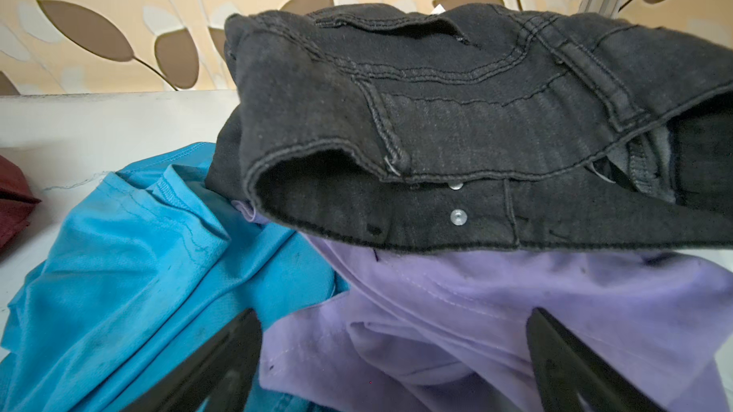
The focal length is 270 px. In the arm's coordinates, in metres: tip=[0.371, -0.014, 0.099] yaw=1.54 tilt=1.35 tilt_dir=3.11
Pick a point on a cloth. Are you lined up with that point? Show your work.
Cloth: at (158, 263)
Spot straight below the gripper: (390, 374)
Offset right in the image ≈ -0.156 m
Offset up in the image ≈ 0.063 m
Image right, in the arm's axes = (cos(yaw), sin(yaw)) = (cos(1.54), sin(1.54)) = (0.031, 1.000)
Image up, in the arm's axes = (-sin(yaw), cos(yaw)) = (-1.000, 0.031)
Move = offset right × image right + offset up × image up = -0.156 × (0.031, 1.000) + 0.063 × (-1.000, 0.031) = (-0.068, -0.154) m
New position = tip + move = (0.371, -0.014) + (-0.068, -0.154) = (0.303, -0.168) m
Distance to move = √((-0.068)² + (-0.154)²) = 0.168 m
Lined up (within 0.02 m)? 0.168 ≥ 0.02, so no
